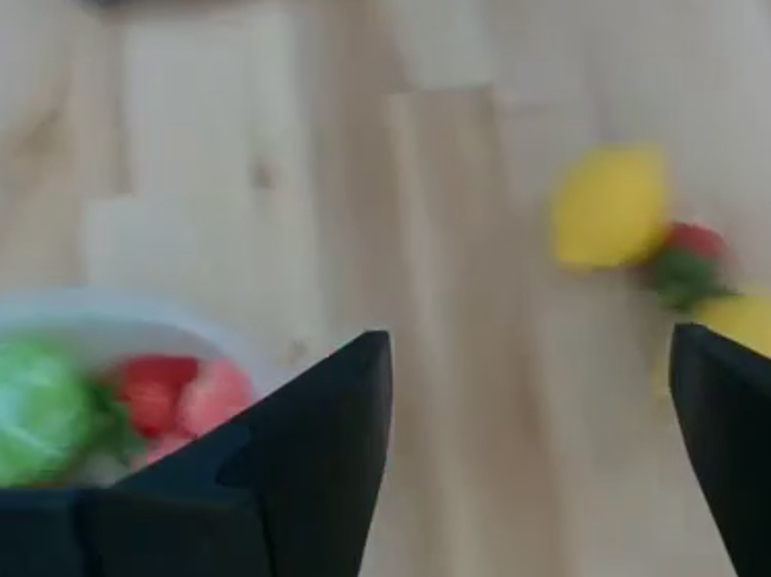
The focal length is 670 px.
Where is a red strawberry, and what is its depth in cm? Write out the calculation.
Location: (153, 376)
Edges: (157, 356), (157, 436)
Size in pixels = 436 - 356 = 80 px
Actual size ≈ 2.7 cm
Distance = focal length * actual size / size in pixels = 670 * 2.7 / 80 = 22.6 cm
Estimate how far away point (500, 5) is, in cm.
30.2
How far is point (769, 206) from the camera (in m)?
0.288
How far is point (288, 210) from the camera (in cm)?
27.5
